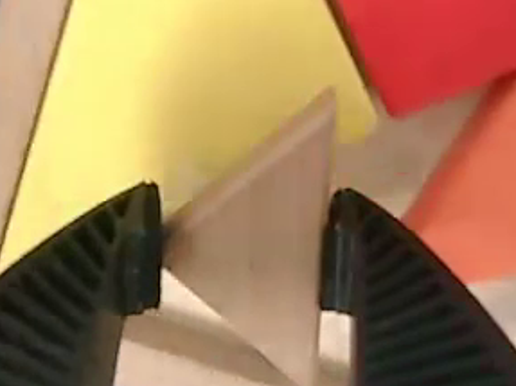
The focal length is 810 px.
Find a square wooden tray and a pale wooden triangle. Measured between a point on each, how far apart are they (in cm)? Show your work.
Square wooden tray: at (33, 15), depth ≈ 13.3 cm
Pale wooden triangle: at (266, 268), depth ≈ 11.9 cm
Gap across the image ≈ 5.4 cm
Depth gap = 13.3 - 11.9 = 1.4 cm
Total distance = sqrt(gap across the image^2 + depth gap^2) = sqrt(5.4^2 + 1.4^2) = 5.6 cm
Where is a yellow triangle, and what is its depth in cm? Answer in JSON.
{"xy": [169, 52], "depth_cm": 13.2}
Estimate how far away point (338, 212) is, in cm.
11.8
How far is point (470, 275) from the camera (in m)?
0.138
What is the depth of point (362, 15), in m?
0.127
